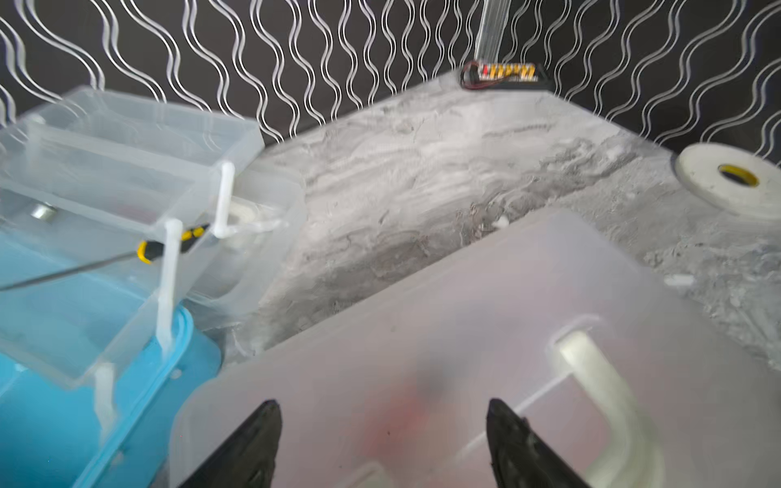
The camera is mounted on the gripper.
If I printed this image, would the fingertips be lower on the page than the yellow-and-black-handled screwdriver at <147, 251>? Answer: Yes
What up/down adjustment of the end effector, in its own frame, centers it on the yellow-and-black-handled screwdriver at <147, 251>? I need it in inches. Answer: Down by 0.9 inches
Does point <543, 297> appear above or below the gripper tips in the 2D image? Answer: Above
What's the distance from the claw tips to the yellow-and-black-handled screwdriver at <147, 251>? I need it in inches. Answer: Approximately 8.9 inches
